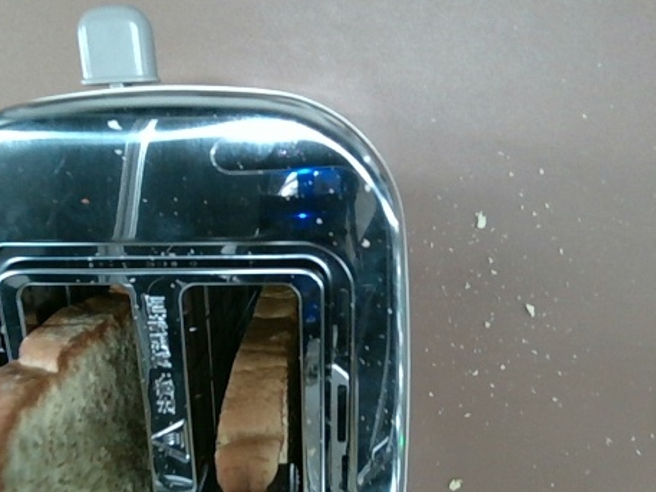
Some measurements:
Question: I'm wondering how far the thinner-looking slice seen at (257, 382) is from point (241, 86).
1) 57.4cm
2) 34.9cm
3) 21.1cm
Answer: 3

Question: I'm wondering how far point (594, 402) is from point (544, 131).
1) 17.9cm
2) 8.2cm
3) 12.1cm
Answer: 1

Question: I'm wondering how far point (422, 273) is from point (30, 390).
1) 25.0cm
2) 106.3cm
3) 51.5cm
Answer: 1

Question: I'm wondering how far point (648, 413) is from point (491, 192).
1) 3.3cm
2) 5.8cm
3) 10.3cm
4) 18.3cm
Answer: 4

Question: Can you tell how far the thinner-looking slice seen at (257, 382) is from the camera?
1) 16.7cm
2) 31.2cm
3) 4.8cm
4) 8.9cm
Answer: 1

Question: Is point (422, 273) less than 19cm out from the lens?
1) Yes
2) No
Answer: 2

